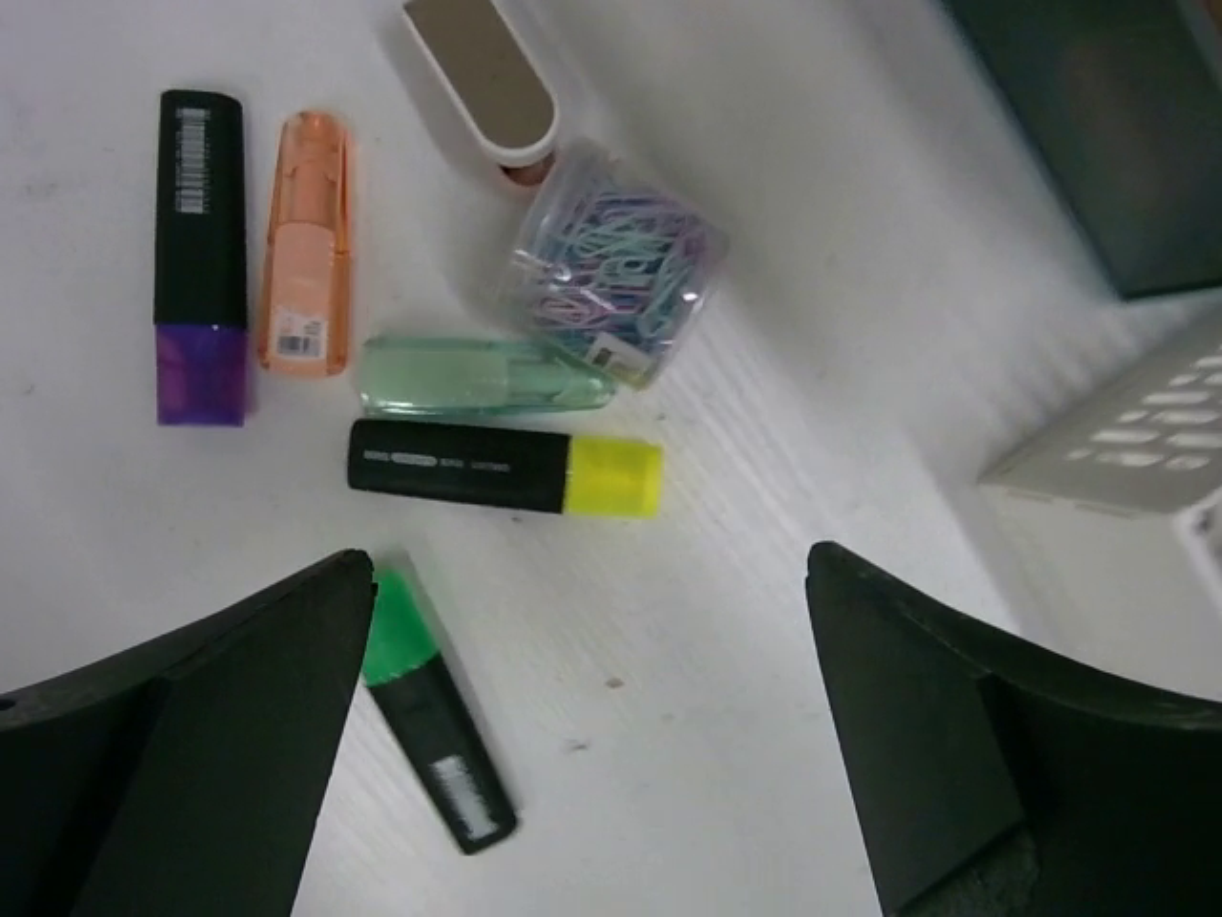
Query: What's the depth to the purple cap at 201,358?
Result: 9.2 inches
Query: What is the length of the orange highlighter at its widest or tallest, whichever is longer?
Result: 3.3 inches
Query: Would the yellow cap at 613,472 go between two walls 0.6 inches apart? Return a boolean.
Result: false
